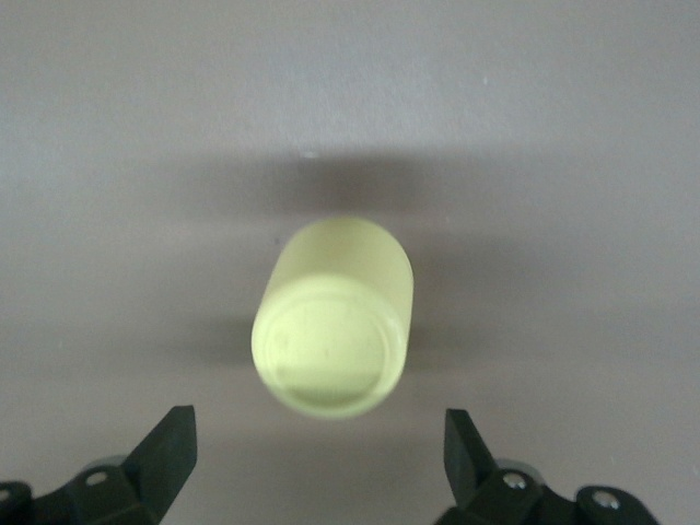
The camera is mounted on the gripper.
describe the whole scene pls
A pale yellow-green, cup-like cylinder sits on a plain grey surface, with soft shadows around it. Black gripper fingers come in from the bottom left and bottom right corners.

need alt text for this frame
A pale yellow-green cylindrical object on a grey surface, with black gripper fingers at the bottom edge.

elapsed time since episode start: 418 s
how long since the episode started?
It's been 418 s since the episode started.

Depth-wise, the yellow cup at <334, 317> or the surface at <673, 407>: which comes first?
yellow cup at <334, 317>

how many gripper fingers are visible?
Two gripper fingers are visible.

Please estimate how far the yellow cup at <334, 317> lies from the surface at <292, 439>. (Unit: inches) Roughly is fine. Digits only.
6

